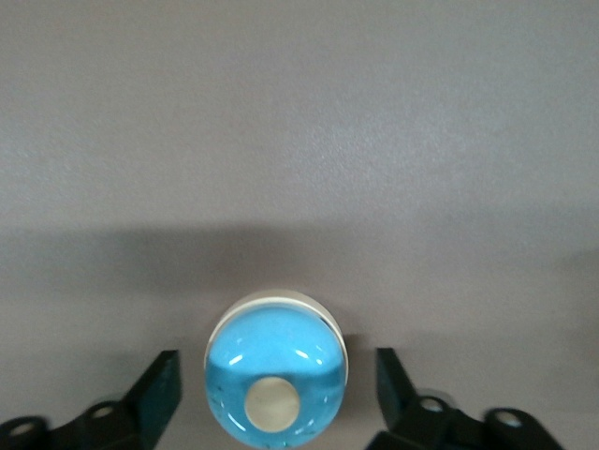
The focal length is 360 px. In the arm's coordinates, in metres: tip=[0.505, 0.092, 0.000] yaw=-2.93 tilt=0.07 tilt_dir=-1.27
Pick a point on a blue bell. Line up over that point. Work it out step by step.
Blue bell: at (275, 375)
Going straight down, the gripper lands at: (277, 358)
Offset right in the picture ~ 0.001 m
Offset up in the picture ~ 0.007 m, ignoring height (the point only appears below the landing spot because of the viewpoint)
Picture right, in the arm's axes = (cos(yaw), sin(yaw)) = (cos(-2.93), sin(-2.93)) = (-0.978, -0.210)
Picture up, in the arm's axes = (-sin(yaw), cos(yaw)) = (0.210, -0.978)
Move = offset right * picture right + offset up * picture up = 0.001 * (-0.978, -0.210) + 0.007 * (0.210, -0.978) = (0.000, -0.007) m
Goal = tip + move = (0.505, 0.092) + (0.000, -0.007) = (0.505, 0.085) m
Length of the move = sqrt(0.000**2 + (-0.007)**2) = 0.007 m
Lined up to begin with (within 0.02 m)? 0.007 < 0.02, so yes
